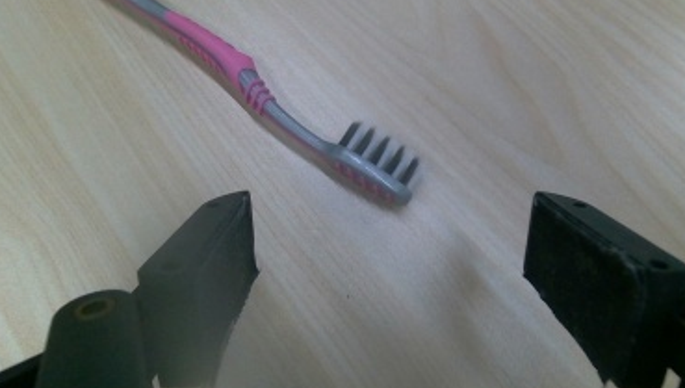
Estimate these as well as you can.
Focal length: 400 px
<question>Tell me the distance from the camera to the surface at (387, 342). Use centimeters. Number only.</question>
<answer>12.2</answer>
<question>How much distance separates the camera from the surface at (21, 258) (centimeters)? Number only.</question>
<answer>12.9</answer>
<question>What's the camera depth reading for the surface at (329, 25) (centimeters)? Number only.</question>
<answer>15.3</answer>
